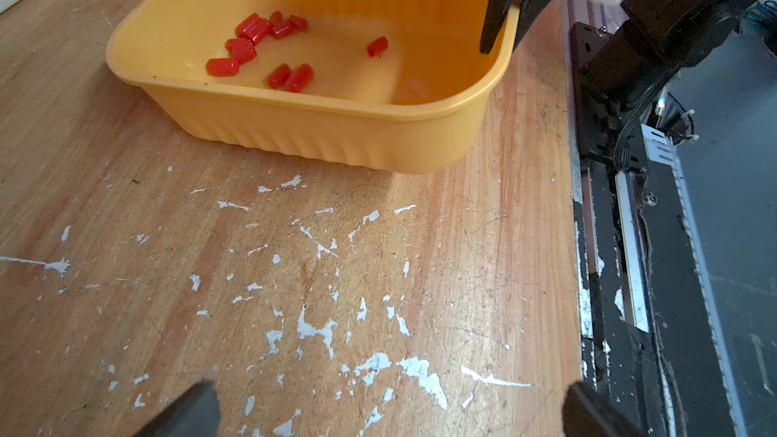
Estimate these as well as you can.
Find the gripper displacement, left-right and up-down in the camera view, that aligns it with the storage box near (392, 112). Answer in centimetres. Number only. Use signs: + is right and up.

[+0.3, +4.4]

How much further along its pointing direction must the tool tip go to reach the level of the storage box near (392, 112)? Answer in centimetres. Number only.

11.5

